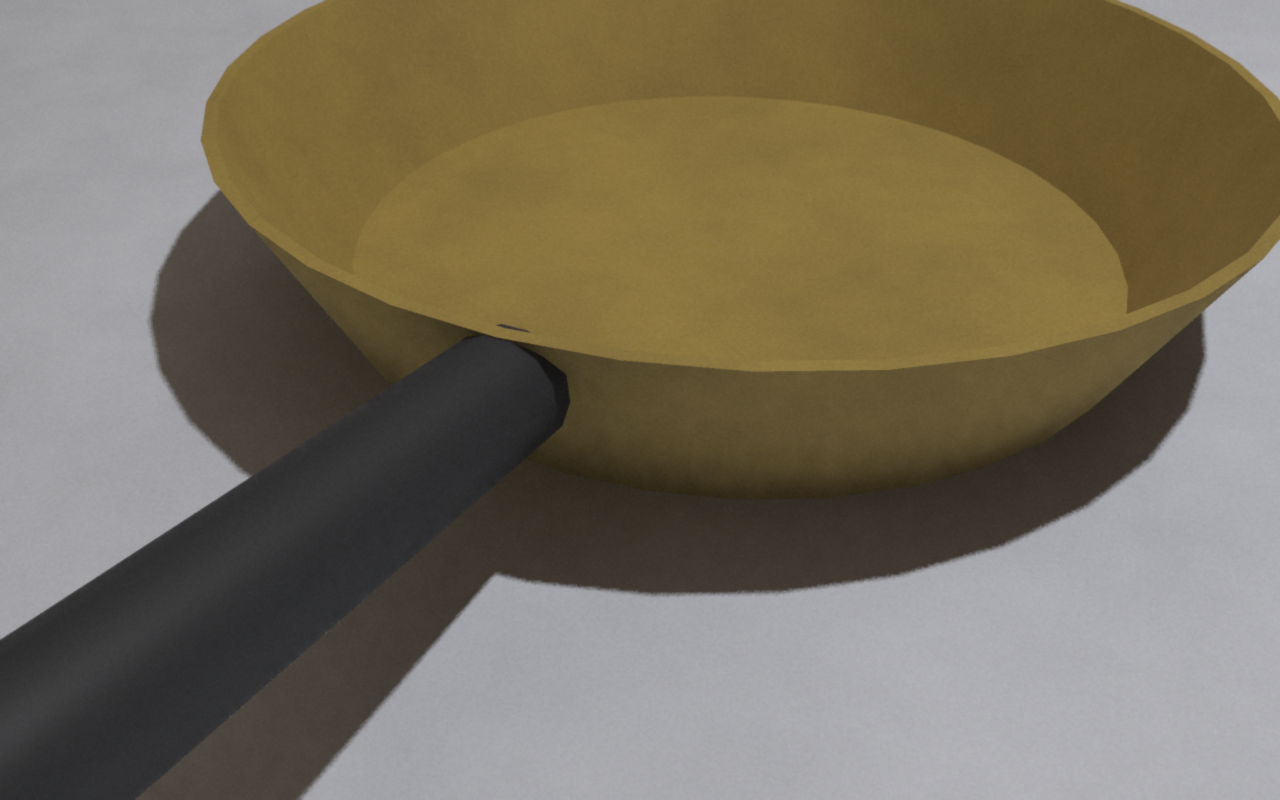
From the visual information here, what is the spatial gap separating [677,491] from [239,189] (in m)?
0.105

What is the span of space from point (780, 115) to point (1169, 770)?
0.791 ft

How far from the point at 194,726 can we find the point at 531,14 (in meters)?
0.288

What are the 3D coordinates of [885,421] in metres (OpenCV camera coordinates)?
(0.041, 0.004, 0.224)

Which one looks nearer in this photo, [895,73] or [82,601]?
[82,601]

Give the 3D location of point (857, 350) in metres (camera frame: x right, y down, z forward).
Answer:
(0.047, -0.011, 0.287)

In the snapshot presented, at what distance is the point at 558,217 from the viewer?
0.337 meters

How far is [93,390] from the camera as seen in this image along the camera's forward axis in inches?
10.99

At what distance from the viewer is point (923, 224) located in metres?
0.336

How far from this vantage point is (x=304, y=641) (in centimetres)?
15.9

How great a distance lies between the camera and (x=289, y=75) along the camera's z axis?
1.070 ft

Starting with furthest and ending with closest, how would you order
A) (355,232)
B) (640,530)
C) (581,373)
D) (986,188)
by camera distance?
1. (986,188)
2. (355,232)
3. (640,530)
4. (581,373)

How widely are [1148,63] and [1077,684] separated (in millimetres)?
191

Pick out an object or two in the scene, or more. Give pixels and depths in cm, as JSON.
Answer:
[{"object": "pan", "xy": [665, 244], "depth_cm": 32.6}]

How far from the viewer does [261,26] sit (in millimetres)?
463

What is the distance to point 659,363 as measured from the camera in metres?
0.207

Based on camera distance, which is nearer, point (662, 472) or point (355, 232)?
point (662, 472)

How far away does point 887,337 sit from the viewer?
0.291 m
